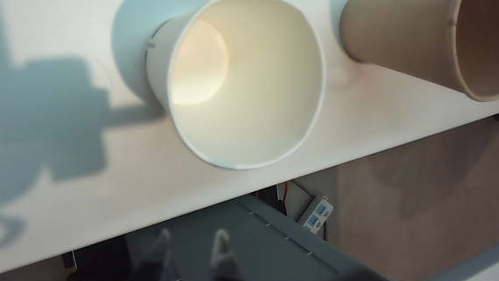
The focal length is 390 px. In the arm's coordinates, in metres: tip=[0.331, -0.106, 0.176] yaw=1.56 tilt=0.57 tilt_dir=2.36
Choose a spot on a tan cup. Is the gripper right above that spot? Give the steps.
Tan cup: at (428, 26)
Going straight down, the gripper lands at: (111, 132)
Error right in the picture ≈ 0.147 m
Error up in the picture ≈ 0.063 m
Picture right, in the arm's axes = (cos(yaw), sin(yaw)) = (cos(1.56), sin(1.56)) = (0.011, 1.000)
Picture up, in the arm's axes = (-sin(yaw), cos(yaw)) = (-1.000, 0.011)
Move = error right × picture right + error up × picture up = 0.147 × (0.011, 1.000) + 0.063 × (-1.000, 0.011) = (-0.061, 0.148) m
New position = tip + move = (0.331, -0.106) + (-0.061, 0.148) = (0.270, 0.042) m
Length of the move = √((-0.061)² + 0.148²) = 0.160 m
Lined up (within 0.02 m)? 0.160 ≥ 0.02, so no
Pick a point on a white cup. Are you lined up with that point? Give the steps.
White cup: at (236, 67)
Going straight down, the gripper lands at: (111, 132)
Error right in the picture ≈ 0.074 m
Error up in the picture ≈ 0.038 m
Picture right, in the arm's axes = (cos(yaw), sin(yaw)) = (cos(1.56), sin(1.56)) = (0.011, 1.000)
Picture up, in the arm's axes = (-sin(yaw), cos(yaw)) = (-1.000, 0.011)
Move = error right × picture right + error up × picture up = 0.074 × (0.011, 1.000) + 0.038 × (-1.000, 0.011) = (-0.037, 0.074) m
New position = tip + move = (0.331, -0.106) + (-0.037, 0.074) = (0.294, -0.032) m
Length of the move = √((-0.037)² + 0.074²) = 0.083 m
Lined up (within 0.02 m)? 0.083 ≥ 0.02, so no
